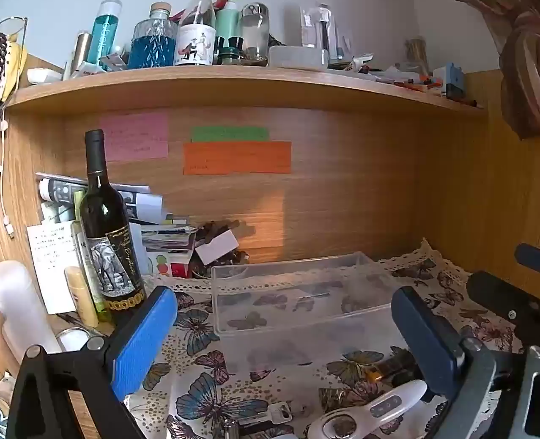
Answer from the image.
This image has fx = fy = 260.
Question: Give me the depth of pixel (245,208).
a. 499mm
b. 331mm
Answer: a

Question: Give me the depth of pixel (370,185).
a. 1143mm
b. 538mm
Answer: b

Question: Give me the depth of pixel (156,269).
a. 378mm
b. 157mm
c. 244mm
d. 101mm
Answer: a

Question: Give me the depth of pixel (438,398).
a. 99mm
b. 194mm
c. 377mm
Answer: b

